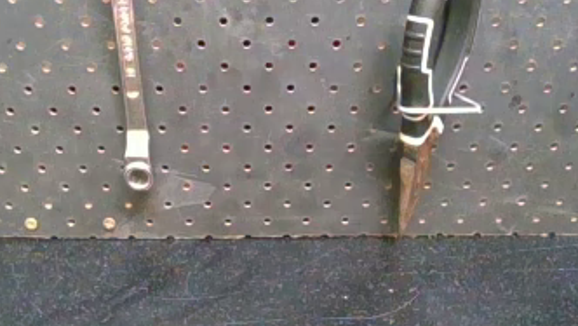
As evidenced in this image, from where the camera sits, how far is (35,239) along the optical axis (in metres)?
0.368

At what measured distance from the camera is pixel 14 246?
0.362m

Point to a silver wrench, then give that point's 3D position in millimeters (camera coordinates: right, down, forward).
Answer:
[126,35], at (-91, -70, 309)

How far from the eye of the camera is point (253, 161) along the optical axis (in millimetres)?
356

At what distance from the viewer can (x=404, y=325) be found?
0.317m

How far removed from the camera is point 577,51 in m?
0.341

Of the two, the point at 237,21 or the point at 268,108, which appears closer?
the point at 237,21

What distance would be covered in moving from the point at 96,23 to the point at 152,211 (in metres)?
0.124

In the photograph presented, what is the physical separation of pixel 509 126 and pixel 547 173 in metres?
0.045

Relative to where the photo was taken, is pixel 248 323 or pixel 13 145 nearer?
pixel 248 323

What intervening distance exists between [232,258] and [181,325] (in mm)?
64

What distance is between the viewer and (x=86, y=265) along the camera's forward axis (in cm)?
34.9

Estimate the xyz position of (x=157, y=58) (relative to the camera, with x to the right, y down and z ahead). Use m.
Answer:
(-0.077, -0.061, 0.325)

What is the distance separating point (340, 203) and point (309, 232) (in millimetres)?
30

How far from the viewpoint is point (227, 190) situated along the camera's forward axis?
36.4 centimetres

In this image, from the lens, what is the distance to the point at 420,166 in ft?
1.162

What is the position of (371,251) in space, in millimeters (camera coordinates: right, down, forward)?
(53, 58, 372)
